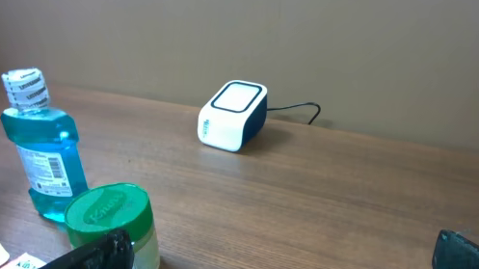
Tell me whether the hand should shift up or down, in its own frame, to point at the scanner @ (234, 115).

Down.

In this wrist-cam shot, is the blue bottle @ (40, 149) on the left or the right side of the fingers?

Left.

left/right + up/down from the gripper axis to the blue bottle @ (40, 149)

24.9 centimetres left, 7.9 centimetres down.

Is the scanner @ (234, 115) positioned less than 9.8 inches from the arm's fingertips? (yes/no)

No.

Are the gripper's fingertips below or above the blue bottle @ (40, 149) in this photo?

Below.

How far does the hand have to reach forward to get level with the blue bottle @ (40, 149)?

About 20.5 centimetres.

